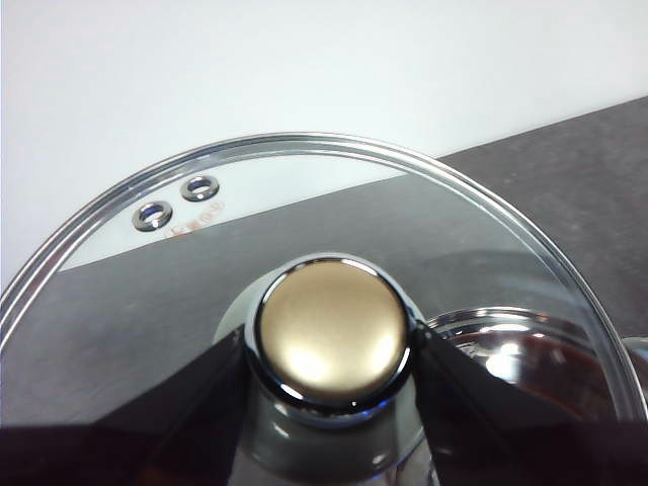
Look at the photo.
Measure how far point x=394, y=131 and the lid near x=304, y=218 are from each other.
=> 0.224 m
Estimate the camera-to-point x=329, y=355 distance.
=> 0.104 m
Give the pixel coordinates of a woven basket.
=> can't see any woven basket
